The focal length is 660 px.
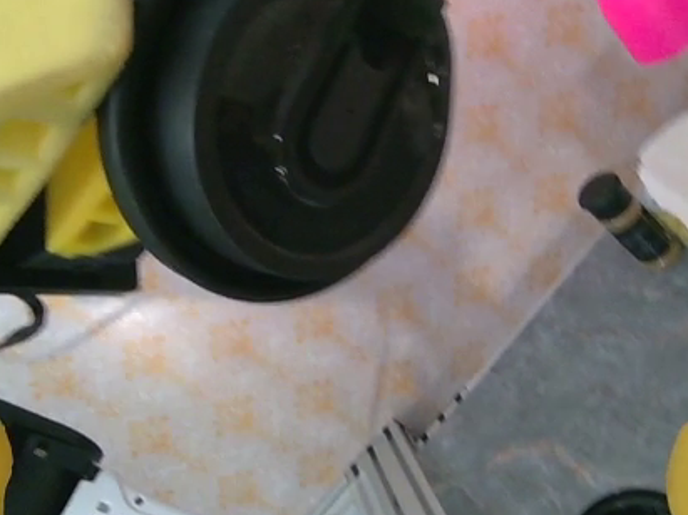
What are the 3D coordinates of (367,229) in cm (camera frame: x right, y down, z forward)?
(0.5, -0.7, 15.5)

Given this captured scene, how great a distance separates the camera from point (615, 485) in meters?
0.52

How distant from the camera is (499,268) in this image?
2.531 ft

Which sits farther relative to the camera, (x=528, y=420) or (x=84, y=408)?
(x=84, y=408)

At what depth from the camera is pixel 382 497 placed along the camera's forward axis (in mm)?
726

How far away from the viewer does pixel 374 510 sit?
723 millimetres

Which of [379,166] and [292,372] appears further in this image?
[292,372]

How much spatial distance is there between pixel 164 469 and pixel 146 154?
694 millimetres

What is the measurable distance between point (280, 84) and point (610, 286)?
582 millimetres

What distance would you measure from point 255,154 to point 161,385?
62.8cm

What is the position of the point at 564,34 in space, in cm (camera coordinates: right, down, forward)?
(24.3, -24.6, 70.3)

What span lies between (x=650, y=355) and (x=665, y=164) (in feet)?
1.08

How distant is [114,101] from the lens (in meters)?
0.12

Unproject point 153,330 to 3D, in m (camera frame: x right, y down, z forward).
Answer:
(-0.201, 0.076, 0.695)

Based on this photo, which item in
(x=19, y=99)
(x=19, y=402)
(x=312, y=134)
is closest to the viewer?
(x=19, y=99)

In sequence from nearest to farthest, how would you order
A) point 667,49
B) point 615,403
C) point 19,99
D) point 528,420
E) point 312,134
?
point 19,99 < point 312,134 < point 667,49 < point 615,403 < point 528,420

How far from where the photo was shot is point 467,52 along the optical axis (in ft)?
2.25

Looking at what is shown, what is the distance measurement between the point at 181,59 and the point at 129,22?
0.01m

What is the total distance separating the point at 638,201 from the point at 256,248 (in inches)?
20.45

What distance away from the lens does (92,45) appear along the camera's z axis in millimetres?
111

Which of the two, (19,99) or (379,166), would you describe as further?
(379,166)

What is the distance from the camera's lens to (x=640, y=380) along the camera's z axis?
55.2 centimetres

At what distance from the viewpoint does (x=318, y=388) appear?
0.76 meters
